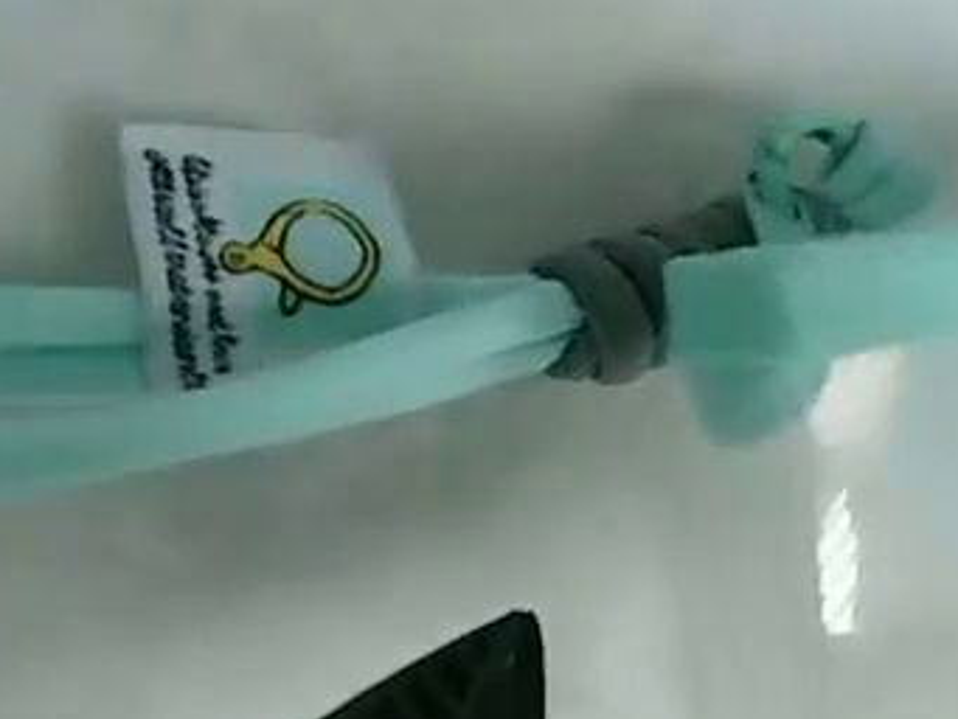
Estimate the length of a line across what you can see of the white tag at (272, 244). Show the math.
Actual size ~ 3.1 cm
Endpoints: (140, 260), (402, 229)
Apparent size = sqrt((402 - 140)**2 + (260 - 229)**2) = 264 px
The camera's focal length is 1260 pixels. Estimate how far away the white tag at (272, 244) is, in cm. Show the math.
Distance = focal length * actual size / apparent size = 1260 * 3.1 / 264 = 14.8 cm
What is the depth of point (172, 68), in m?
0.152
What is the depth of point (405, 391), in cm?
14.3
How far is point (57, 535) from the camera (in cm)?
15.0
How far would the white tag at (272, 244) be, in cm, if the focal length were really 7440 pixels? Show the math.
Distance = focal length * actual size / apparent size = 7440 * 3.1 / 264 = 87.4 cm
